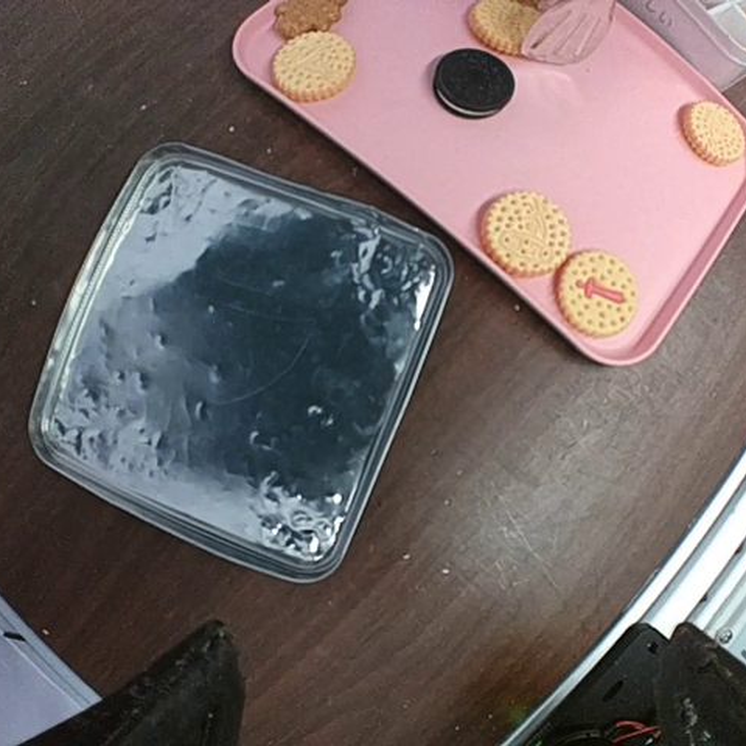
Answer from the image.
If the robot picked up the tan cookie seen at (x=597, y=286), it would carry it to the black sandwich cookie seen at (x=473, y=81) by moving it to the left in the frame.
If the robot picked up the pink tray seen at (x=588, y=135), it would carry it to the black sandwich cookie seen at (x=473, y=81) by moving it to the left in the frame.
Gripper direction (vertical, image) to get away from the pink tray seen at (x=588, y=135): down.
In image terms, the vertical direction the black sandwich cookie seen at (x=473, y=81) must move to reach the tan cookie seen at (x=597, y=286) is down.
